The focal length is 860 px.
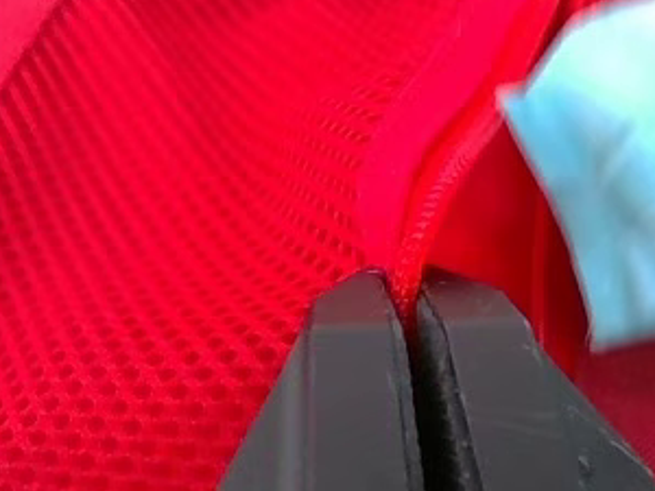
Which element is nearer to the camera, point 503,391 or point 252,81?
point 503,391

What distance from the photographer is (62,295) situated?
0.472 feet

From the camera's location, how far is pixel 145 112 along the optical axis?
16.5 cm

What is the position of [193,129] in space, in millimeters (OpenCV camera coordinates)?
(-25, -22, 161)

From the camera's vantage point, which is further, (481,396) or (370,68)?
(370,68)

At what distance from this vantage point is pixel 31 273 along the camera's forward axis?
0.486 ft

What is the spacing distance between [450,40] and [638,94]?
0.045 m

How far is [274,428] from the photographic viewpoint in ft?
0.221

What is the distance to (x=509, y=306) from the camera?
0.258 feet

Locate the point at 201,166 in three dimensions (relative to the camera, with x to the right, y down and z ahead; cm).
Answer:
(-2.3, -1.4, 15.5)

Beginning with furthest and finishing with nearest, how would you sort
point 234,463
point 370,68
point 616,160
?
1. point 370,68
2. point 616,160
3. point 234,463

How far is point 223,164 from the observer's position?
0.154 meters

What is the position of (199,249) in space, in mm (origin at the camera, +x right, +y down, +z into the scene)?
(-21, 1, 143)

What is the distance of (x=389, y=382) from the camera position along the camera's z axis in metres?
0.069

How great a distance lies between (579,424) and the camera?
6.6 centimetres

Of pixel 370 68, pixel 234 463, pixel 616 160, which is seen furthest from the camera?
pixel 370 68

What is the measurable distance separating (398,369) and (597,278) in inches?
2.34

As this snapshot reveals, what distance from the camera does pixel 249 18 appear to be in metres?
0.175

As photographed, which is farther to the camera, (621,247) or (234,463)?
(621,247)

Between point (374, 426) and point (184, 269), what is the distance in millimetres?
81

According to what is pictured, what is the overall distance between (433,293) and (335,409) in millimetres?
21

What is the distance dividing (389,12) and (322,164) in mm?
40
